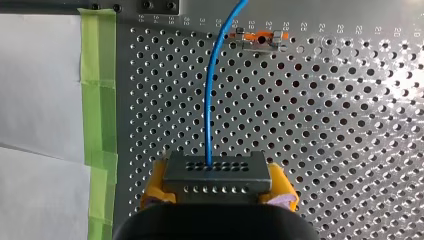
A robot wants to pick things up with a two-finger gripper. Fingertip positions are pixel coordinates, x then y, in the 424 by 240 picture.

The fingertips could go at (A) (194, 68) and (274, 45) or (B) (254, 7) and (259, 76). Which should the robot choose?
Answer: B

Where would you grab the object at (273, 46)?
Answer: [[257, 64], [259, 20]]

